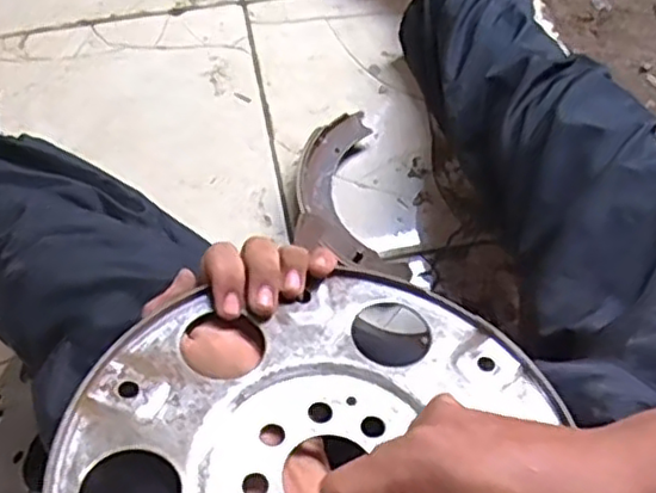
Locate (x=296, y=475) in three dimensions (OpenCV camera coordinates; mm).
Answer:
(-17, 120, 395)

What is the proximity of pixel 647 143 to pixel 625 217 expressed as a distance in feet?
0.308

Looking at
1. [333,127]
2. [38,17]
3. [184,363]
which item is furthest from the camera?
[38,17]

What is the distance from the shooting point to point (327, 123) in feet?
3.024

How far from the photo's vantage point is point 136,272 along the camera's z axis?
1.729 ft

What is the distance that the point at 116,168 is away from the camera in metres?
0.897

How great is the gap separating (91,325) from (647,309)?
35.5 centimetres

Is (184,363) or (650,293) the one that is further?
(650,293)

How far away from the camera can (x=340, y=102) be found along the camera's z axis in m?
0.944

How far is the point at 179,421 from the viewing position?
39.4 centimetres

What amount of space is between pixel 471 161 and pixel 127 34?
0.498 meters

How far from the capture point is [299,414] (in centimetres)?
41.1

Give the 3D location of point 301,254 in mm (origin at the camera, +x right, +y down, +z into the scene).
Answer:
(-16, 5, 458)

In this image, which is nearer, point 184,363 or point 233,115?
point 184,363

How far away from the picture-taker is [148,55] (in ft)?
3.174

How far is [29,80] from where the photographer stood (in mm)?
950

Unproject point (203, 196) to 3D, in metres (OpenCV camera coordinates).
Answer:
(-0.144, -0.058, 0.885)

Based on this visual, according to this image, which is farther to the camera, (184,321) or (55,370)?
(55,370)

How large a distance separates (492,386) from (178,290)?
19.0cm

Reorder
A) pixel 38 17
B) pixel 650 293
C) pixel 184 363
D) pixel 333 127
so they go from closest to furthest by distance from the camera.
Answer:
pixel 184 363, pixel 650 293, pixel 333 127, pixel 38 17

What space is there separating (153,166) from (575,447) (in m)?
0.693

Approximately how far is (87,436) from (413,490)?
17.2cm

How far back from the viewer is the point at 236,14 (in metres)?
1.004
